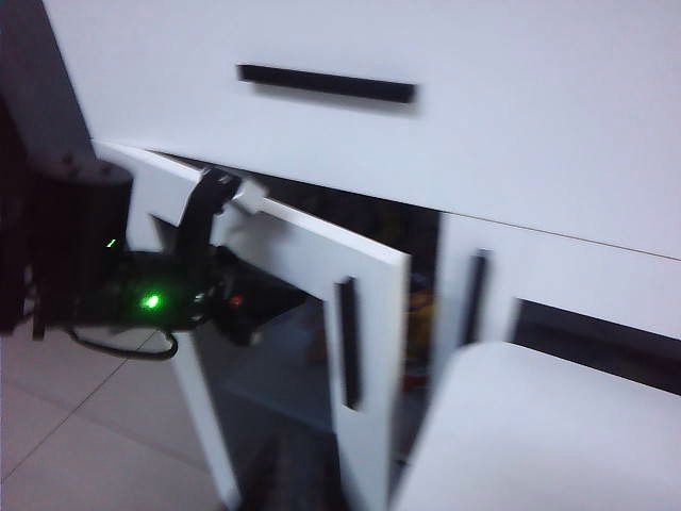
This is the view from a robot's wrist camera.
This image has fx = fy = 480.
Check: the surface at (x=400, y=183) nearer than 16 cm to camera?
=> no
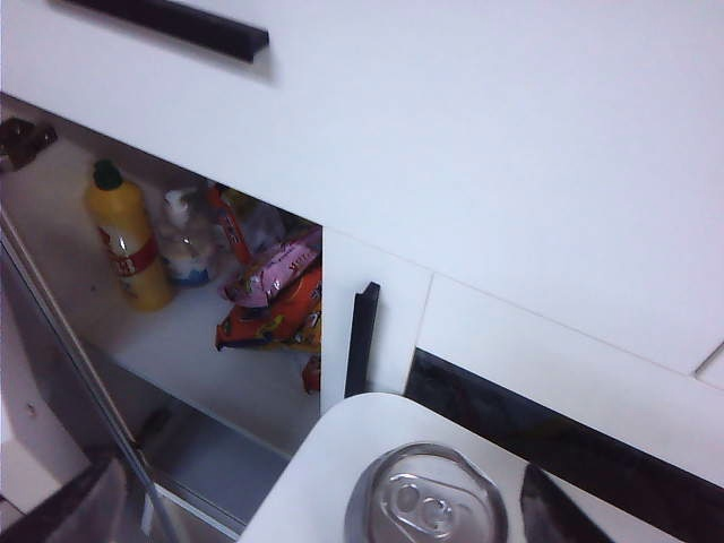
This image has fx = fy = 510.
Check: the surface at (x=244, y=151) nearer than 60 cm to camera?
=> yes
